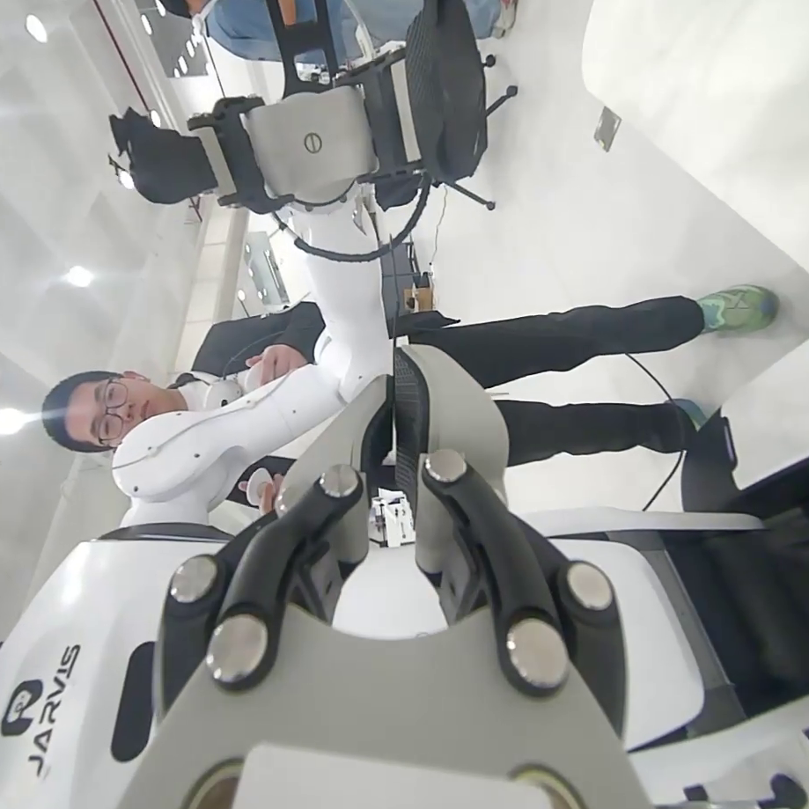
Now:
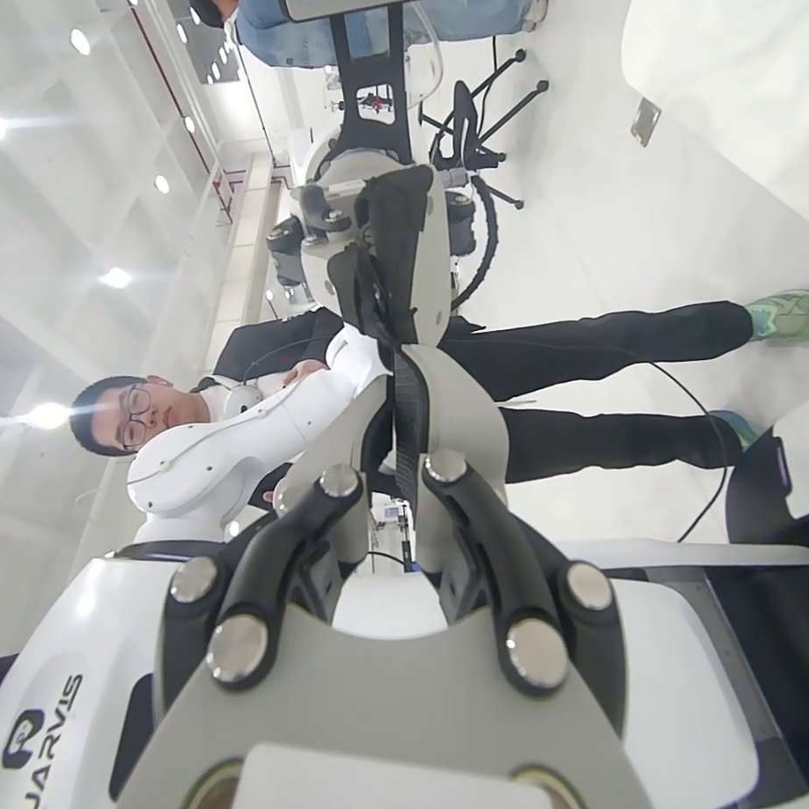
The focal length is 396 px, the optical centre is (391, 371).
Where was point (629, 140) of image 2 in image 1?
[593, 145]
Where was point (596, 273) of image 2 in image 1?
[563, 271]
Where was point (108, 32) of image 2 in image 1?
[67, 19]
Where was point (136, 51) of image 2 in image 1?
[98, 41]
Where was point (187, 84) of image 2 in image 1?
[152, 77]
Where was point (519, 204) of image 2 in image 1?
[491, 205]
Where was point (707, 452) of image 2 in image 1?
[665, 437]
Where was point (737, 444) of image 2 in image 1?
[691, 427]
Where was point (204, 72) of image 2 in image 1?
[171, 65]
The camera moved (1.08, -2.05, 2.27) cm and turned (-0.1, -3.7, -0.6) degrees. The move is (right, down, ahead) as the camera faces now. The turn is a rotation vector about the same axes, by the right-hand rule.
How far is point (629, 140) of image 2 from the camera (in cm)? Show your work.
Match in image 1: (593, 145)
Lens distortion: small
Corrected for the turn = (593, 145) rotated by (0.1, 3.7, 0.6) degrees = (629, 138)
Disparity in y = 138 - 140 = -2 px, too small to triangulate
Depth by eye: about 148.6 cm
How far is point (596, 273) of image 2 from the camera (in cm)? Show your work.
Match in image 1: (563, 271)
Lens distortion: small
Corrected for the turn = (563, 271) rotated by (0.1, 3.7, 0.6) degrees = (595, 269)
Disparity in y = 269 - 273 = -4 px, too small to triangulate
Depth by eye: about 177.0 cm
